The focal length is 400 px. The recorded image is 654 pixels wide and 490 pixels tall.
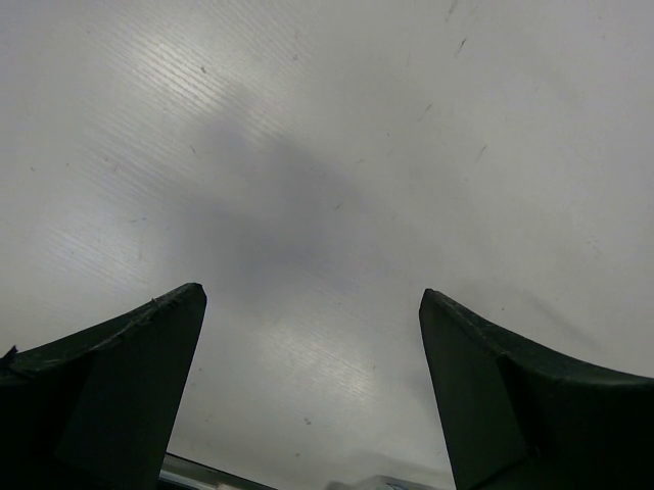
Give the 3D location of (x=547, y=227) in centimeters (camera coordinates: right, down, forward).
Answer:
(21.0, -2.1, 38.0)

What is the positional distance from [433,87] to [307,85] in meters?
0.102

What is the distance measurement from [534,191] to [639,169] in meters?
0.116

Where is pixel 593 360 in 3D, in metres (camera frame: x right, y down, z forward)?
(0.303, 0.127, 0.451)

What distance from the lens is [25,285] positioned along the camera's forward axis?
290 millimetres

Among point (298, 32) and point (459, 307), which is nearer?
point (459, 307)

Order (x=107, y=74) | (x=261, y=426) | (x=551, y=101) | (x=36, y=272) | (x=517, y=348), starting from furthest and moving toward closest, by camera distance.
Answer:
(x=261, y=426) → (x=551, y=101) → (x=36, y=272) → (x=107, y=74) → (x=517, y=348)

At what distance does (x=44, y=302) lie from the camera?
297mm

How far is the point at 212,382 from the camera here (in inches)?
13.78

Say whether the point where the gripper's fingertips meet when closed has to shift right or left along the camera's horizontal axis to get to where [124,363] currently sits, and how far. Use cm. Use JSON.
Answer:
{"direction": "left", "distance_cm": 4.1}

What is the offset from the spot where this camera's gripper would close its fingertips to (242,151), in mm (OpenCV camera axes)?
(-56, -89, 148)

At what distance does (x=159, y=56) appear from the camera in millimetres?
266

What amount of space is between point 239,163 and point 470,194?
0.651 ft

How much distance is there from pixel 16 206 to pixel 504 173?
38.0 cm

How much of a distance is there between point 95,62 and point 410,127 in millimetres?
227

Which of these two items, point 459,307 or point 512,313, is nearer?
point 459,307

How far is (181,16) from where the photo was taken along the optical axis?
0.262 m

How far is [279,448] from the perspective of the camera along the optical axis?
389 millimetres

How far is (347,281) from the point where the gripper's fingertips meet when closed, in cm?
20.2

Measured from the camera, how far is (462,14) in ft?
0.995

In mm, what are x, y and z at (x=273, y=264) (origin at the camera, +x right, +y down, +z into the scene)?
(-44, 13, 330)

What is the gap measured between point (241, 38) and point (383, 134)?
0.125 m

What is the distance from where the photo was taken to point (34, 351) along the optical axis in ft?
0.276

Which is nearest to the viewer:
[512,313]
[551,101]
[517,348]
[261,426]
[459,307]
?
[517,348]

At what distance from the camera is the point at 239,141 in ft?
0.966

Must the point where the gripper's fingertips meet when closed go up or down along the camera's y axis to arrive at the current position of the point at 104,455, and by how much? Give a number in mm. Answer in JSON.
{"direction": "down", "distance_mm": 28}
